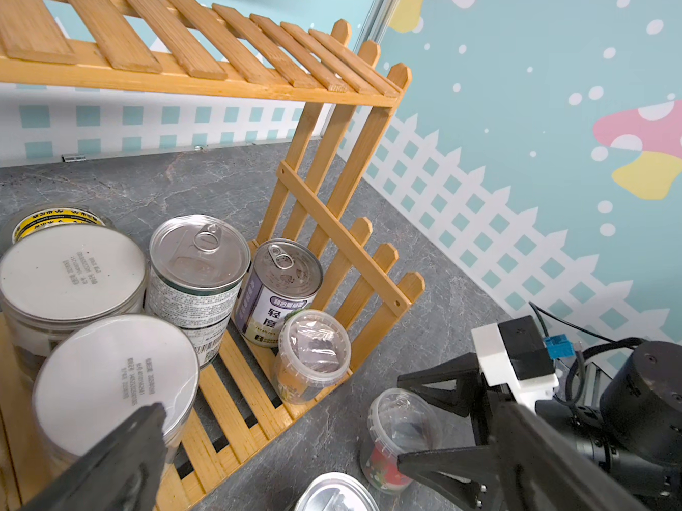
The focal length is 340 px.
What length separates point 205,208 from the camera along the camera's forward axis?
49.8 centimetres

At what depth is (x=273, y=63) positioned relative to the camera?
20.0 cm

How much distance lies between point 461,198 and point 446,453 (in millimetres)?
545

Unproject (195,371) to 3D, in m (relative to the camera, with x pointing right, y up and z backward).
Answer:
(-0.095, -0.070, -0.221)

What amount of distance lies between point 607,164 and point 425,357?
1.393 ft

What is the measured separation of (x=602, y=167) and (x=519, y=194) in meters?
0.129

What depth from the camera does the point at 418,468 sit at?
29.8cm

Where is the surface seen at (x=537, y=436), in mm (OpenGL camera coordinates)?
(44, -38, -81)

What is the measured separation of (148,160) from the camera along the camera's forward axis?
512 mm

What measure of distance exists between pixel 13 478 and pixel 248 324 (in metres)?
0.193

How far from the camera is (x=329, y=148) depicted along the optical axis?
34.5 centimetres

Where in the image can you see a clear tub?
(397,424)

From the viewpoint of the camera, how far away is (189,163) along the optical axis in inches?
21.65

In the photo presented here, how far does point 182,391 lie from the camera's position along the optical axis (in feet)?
0.690

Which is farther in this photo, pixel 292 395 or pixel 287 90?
pixel 292 395

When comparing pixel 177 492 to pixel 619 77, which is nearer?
pixel 177 492

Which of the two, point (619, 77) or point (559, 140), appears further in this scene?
point (559, 140)

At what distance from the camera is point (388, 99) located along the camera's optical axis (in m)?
0.269
